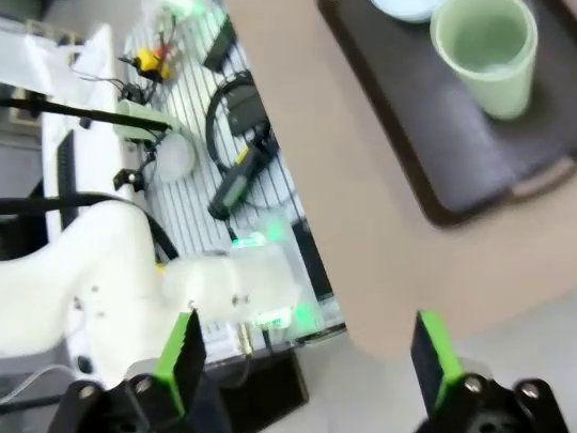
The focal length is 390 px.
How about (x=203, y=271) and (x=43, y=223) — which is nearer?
(x=203, y=271)

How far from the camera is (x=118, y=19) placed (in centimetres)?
254.8

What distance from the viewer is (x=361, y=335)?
0.496 m

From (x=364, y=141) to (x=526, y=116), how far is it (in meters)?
0.212

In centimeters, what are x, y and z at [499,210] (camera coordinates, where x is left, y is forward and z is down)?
(-23.9, 39.6, -0.7)

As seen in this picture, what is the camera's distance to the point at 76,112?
654 millimetres

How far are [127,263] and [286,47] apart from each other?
40.2 cm

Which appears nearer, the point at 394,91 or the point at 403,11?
the point at 403,11

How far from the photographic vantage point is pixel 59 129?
4.103ft

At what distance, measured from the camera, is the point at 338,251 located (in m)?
0.520

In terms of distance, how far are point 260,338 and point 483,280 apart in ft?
1.514

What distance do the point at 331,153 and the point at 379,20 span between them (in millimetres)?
202

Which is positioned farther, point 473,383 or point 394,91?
point 394,91

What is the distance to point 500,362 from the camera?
1163mm

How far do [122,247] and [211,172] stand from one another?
435mm

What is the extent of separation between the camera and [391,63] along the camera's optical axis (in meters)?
0.473

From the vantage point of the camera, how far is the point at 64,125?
4.004 feet

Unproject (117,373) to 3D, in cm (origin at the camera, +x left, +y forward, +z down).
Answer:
(21.3, 42.1, 19.4)

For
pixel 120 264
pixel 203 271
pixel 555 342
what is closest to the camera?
pixel 120 264

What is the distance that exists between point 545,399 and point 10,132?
10.836ft

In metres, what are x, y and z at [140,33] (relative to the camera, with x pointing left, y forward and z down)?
(0.470, 1.071, -0.574)

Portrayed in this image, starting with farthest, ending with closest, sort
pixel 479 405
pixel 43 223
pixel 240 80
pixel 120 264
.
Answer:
pixel 43 223, pixel 240 80, pixel 120 264, pixel 479 405

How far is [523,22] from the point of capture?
0.255m
